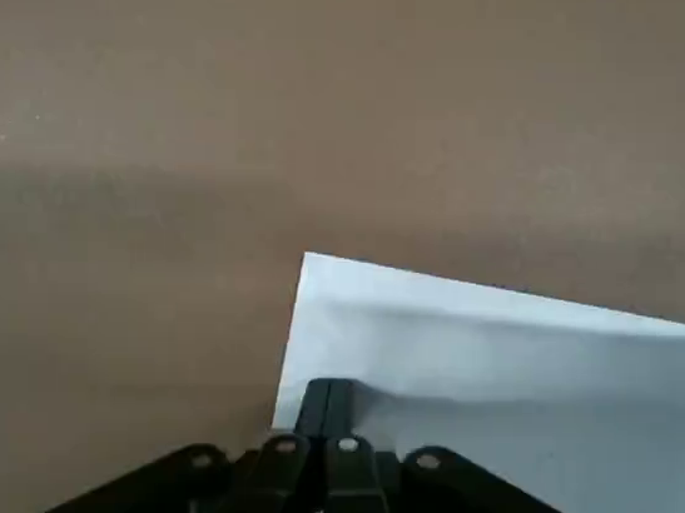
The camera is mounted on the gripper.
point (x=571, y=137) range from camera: 15.5 cm.
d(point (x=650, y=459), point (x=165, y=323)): 16.8 cm.
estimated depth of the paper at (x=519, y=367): 15.8 cm.
